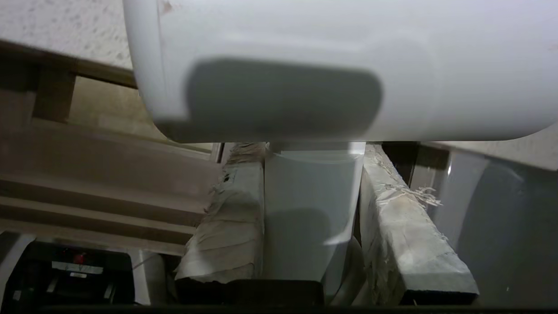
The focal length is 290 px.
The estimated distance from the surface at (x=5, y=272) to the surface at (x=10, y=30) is 78.1 cm.
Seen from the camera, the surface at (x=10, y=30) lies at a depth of 19.5 cm.
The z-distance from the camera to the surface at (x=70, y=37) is 20.0 cm.
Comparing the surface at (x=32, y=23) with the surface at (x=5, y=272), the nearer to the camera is the surface at (x=32, y=23).
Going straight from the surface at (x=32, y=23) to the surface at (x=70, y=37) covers 2.4 cm.
